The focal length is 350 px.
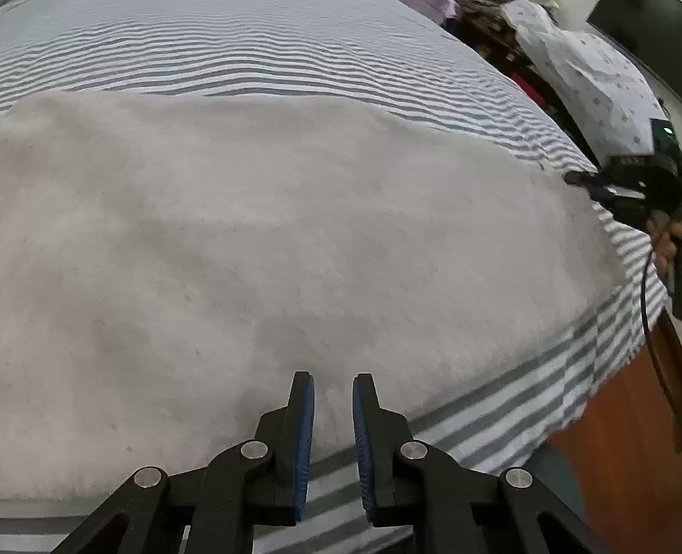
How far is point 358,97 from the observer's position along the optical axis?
316 millimetres

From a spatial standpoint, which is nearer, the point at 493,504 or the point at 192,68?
the point at 493,504

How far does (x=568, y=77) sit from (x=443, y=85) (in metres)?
1.228

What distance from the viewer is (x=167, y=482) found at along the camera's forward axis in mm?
63

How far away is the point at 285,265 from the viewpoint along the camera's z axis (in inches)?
6.34

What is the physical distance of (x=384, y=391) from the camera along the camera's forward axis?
144 mm

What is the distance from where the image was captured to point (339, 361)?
144 millimetres

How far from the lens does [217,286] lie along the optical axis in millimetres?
144

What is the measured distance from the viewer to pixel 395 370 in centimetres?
15.0

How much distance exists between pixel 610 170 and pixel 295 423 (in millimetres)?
316

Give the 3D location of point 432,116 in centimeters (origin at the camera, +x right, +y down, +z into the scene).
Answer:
(10.4, -18.1, 35.4)

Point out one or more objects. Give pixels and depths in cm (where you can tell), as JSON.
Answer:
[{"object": "pants", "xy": [227, 260], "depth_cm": 15.1}, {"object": "screen", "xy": [673, 45]}, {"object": "bed", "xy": [227, 34], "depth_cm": 33.3}]

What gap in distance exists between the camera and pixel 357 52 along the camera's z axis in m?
0.400

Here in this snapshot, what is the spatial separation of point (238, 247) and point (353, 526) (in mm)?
144

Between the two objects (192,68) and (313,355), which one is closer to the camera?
(313,355)

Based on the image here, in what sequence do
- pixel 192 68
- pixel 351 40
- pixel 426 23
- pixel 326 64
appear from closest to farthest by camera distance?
1. pixel 192 68
2. pixel 326 64
3. pixel 351 40
4. pixel 426 23

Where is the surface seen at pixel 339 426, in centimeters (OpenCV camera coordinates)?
(0.0, 5.9, 13.0)

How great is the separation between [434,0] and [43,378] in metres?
2.397
